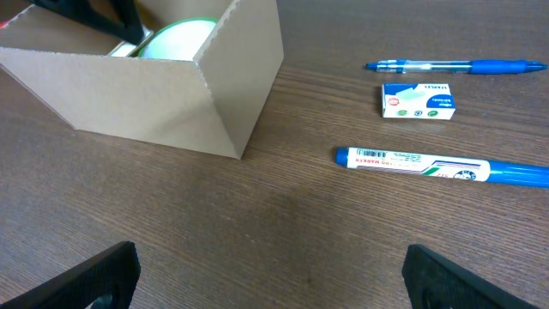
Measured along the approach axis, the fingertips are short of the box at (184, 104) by 0.11 m.
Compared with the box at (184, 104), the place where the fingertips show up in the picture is lower.
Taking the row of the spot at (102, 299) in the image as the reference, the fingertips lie above it.
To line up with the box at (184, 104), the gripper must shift left.
